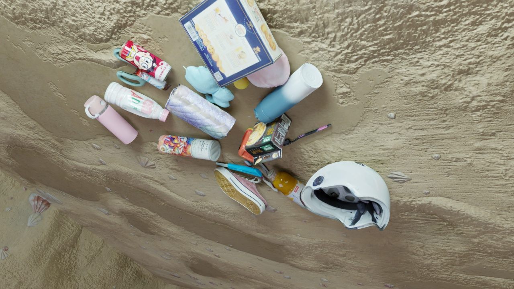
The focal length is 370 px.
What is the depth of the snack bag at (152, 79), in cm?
104.5
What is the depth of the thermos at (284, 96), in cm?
91.5
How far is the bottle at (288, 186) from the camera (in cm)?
124.6
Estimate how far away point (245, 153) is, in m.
1.077
